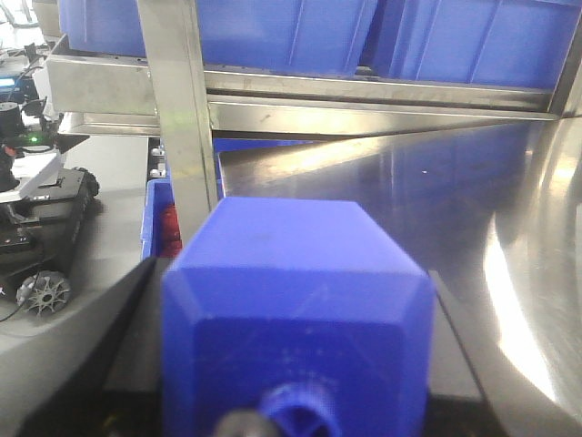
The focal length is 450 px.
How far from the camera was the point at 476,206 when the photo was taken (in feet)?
1.69

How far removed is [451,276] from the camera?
1.370ft

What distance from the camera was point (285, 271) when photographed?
0.231 feet

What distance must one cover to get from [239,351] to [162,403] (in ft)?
0.06

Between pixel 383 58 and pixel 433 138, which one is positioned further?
pixel 383 58

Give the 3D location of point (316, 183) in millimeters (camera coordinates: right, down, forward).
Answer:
(45, -19, 555)

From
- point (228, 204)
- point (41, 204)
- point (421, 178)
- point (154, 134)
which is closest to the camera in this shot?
point (228, 204)

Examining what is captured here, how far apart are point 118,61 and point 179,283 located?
588mm

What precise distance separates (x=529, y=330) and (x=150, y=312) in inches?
14.40

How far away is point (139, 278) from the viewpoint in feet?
0.33

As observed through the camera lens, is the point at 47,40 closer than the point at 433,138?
No

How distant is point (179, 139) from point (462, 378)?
0.55 meters

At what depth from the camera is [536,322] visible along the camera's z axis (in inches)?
14.70

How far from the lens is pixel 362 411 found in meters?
0.07

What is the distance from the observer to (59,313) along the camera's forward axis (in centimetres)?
136.0

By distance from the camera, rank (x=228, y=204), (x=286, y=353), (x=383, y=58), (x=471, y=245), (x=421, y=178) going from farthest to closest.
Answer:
(x=383, y=58) > (x=421, y=178) > (x=471, y=245) > (x=228, y=204) > (x=286, y=353)

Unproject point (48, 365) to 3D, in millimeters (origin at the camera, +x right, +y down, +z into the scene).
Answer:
(-34, 25, 68)

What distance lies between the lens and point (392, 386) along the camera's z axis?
65mm

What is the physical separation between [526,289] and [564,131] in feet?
1.31

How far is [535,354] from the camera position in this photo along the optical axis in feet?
1.14

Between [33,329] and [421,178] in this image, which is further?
[33,329]

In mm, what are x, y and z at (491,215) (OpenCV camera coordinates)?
(232, 18, 501)

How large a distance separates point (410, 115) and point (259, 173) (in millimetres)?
261
